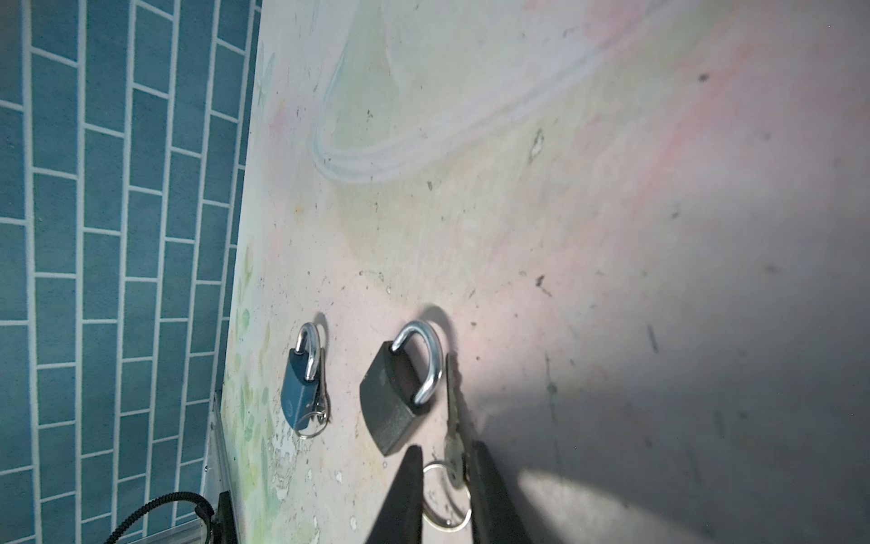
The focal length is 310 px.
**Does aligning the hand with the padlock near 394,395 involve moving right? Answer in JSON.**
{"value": false}

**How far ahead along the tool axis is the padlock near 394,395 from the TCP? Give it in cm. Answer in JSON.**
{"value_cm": 2.3}

